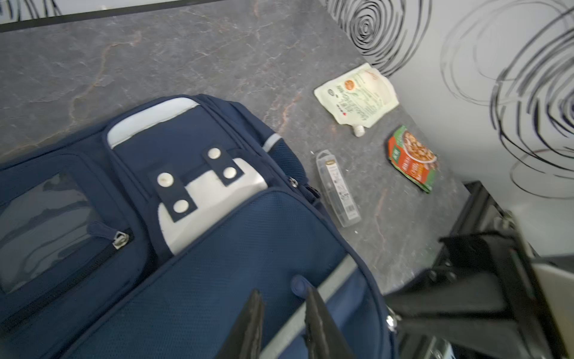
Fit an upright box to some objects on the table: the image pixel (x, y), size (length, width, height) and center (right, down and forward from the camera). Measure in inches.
clear plastic case: [336, 188], [5.3, 1.6, 0.8], [3.5, 0.6, 14.9] in

